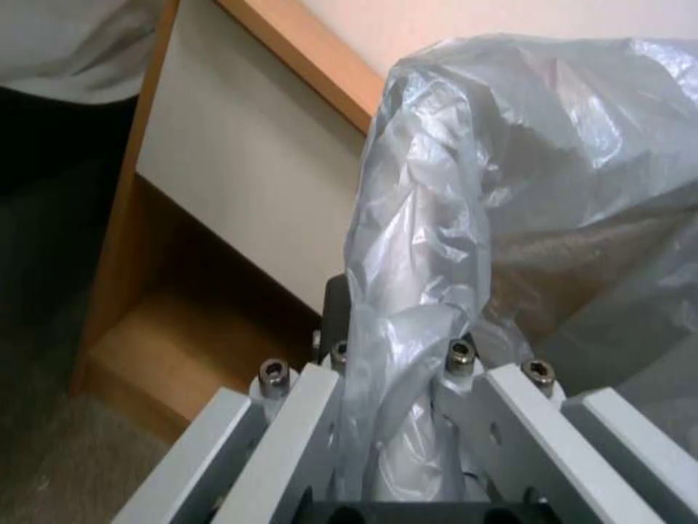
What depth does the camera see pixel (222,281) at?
64.9 centimetres.
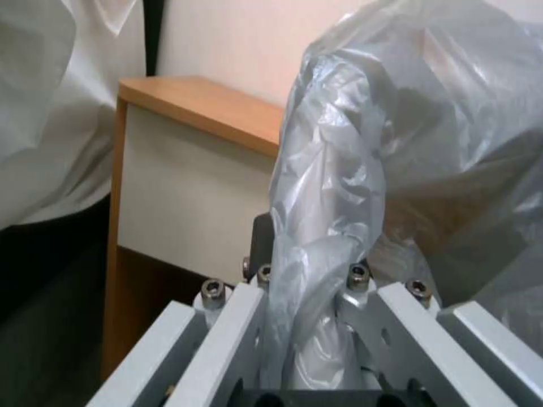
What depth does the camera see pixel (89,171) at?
39.4 centimetres.
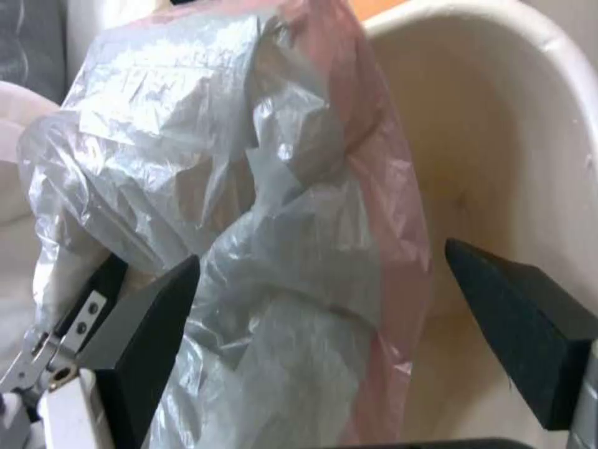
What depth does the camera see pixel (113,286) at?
19.1 centimetres.
